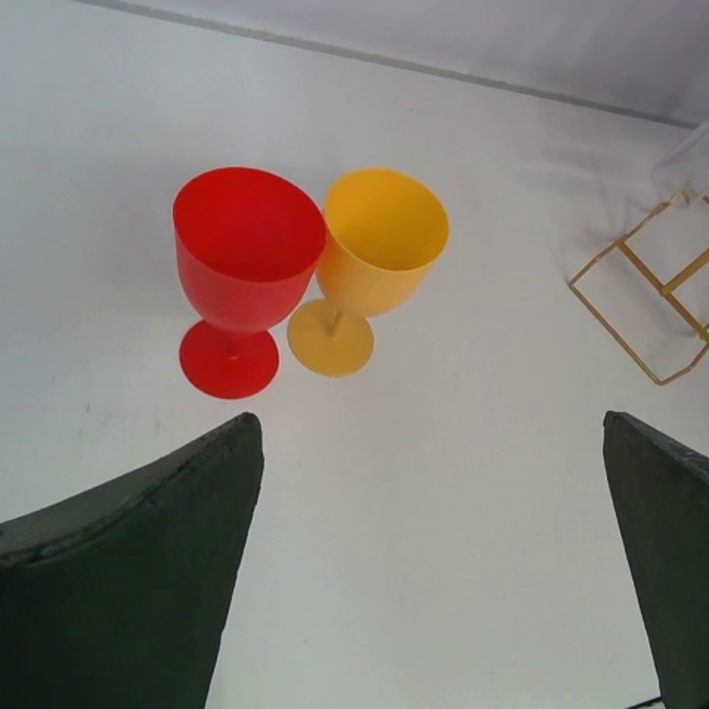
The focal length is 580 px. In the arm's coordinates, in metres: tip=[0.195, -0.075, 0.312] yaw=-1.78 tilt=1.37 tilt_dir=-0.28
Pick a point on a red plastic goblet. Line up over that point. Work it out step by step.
Red plastic goblet: at (250, 232)
Going straight down, the gripper lands at: (277, 571)
Error right in the image: about -0.056 m
Error up in the image: about 0.188 m
Image right, in the arm's axes = (cos(yaw), sin(yaw)) = (cos(-1.78), sin(-1.78)) = (-0.208, -0.978)
Image up, in the arm's axes = (-sin(yaw), cos(yaw)) = (0.978, -0.208)
Move = error right * image right + error up * image up = -0.056 * (-0.208, -0.978) + 0.188 * (0.978, -0.208) = (0.196, 0.016) m
Target = tip + move = (0.195, -0.075) + (0.196, 0.016) = (0.391, -0.059) m
Length of the move = sqrt(0.196^2 + 0.016^2) = 0.197 m
Lined up already (within 0.02 m)? 0.197 >= 0.02, so no
